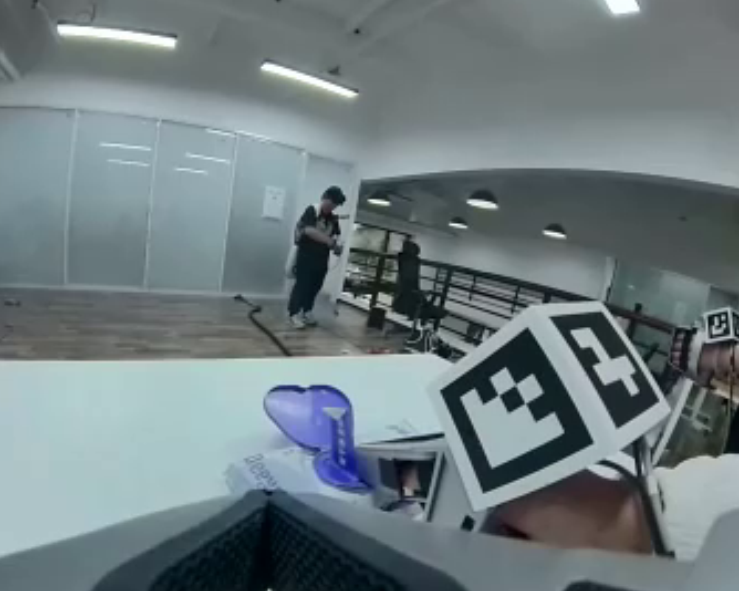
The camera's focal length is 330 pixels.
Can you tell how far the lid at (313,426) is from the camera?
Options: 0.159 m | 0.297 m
0.297 m
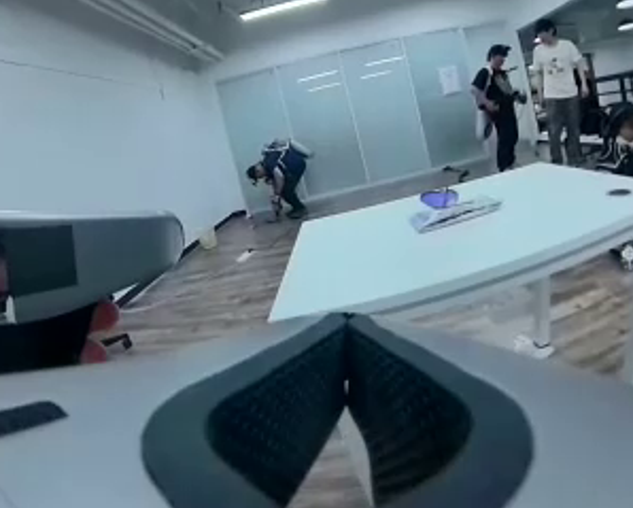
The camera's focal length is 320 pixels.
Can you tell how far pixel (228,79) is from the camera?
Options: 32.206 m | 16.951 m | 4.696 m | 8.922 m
4.696 m
